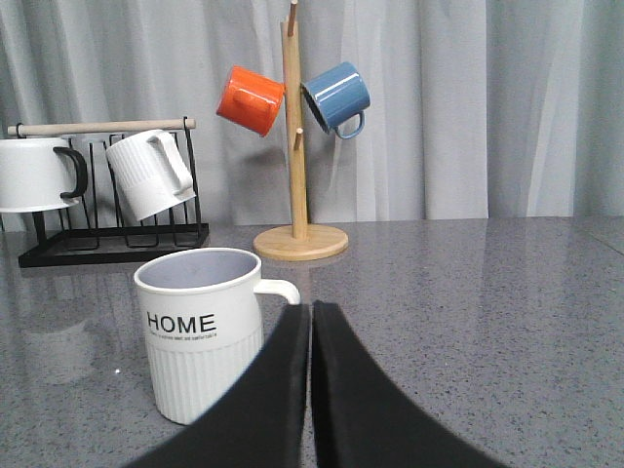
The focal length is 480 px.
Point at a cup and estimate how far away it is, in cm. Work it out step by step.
Pixel: (200, 331)
Edges: (150, 371), (246, 250)
Apparent size = √((246 - 150)² + (371 - 250)²) = 154 px
Real size ≈ 10.1 cm
Depth = focal length × real size / apparent size = 480 × 10.1 / 154 = 31.5 cm
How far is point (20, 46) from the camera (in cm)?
76.8
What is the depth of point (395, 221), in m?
0.772
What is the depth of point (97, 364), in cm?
39.2
